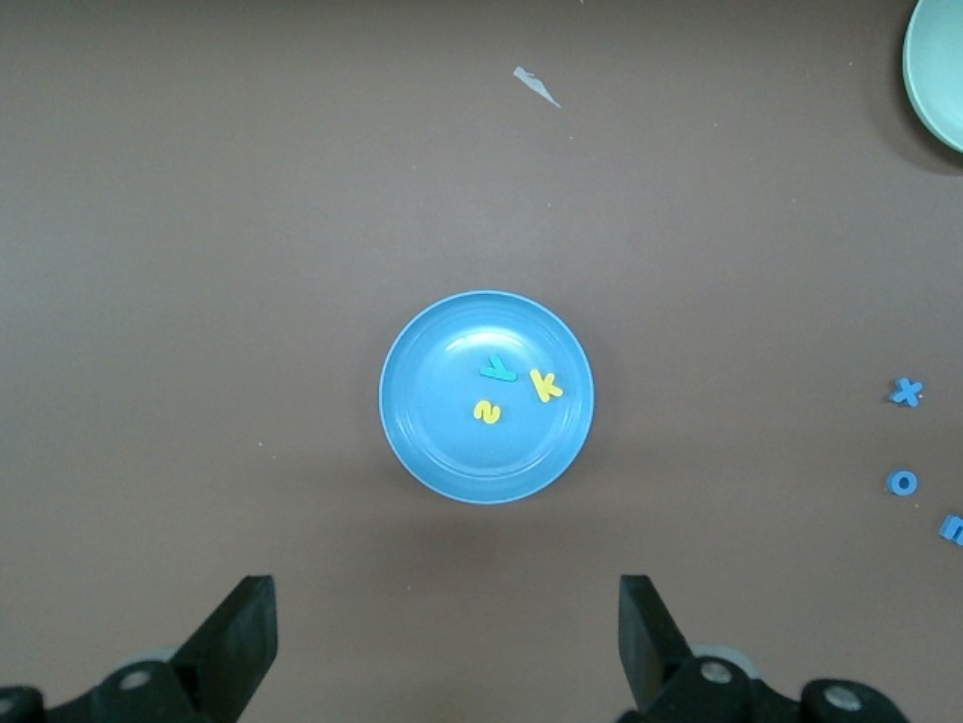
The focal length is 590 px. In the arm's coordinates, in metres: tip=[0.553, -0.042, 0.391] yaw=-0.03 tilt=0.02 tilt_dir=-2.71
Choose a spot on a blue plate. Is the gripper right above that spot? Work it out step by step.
Blue plate: pixel (486, 392)
Going straight down, the gripper lands at: (481, 394)
Gap right in the picture ≈ 0.005 m
Gap up in the picture ≈ 0.003 m
Picture right, in the arm's axes = (cos(yaw), sin(yaw)) = (cos(-0.03), sin(-0.03)) = (1.000, -0.030)
Picture up, in the arm's axes = (-sin(yaw), cos(yaw)) = (0.030, 1.000)
Move = gap right × picture right + gap up × picture up = 0.005 × (1.000, -0.030) + 0.003 × (0.030, 1.000) = (0.005, 0.003) m
New position = tip + move = (0.553, -0.042) + (0.005, 0.003) = (0.558, -0.039) m
Length of the move = √(0.005² + 0.003²) = 0.006 m
Lined up (within 0.02 m)? 0.006 < 0.02, so yes
